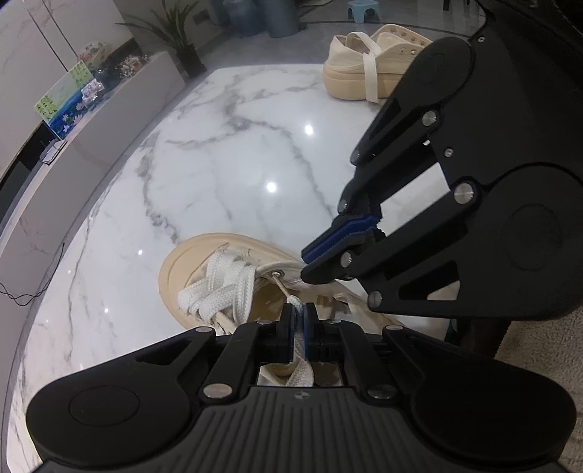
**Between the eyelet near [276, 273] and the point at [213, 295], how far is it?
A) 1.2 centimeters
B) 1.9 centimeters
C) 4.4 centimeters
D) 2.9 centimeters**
C

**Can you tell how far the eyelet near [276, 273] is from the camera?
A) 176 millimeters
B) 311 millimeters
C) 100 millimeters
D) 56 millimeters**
A

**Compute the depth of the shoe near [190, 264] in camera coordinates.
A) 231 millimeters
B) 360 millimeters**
A

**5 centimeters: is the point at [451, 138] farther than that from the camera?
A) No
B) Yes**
B

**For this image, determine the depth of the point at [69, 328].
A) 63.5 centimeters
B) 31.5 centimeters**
B

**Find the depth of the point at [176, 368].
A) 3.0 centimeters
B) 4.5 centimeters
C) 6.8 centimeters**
C

